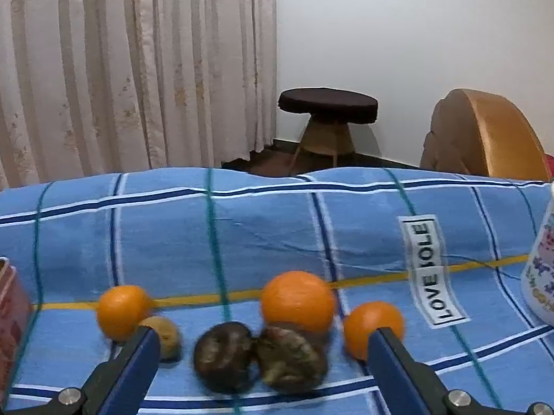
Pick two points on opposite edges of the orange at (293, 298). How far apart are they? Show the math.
Actual size ≈ 4.5 cm
Endpoints: (262, 292), (335, 307)
Apparent size = √((335 − 262)² + (307 − 292)²) = 75 px
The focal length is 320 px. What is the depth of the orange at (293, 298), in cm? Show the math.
Depth = focal length × actual size ÷ apparent size = 320 × 4.5 ÷ 75 = 19.2 cm
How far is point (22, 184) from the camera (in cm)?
85.3
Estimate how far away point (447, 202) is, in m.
0.239
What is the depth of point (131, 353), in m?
0.091
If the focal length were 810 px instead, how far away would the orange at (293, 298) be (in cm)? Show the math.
Depth = focal length × actual size ÷ apparent size = 810 × 4.5 ÷ 75 = 48.6 cm
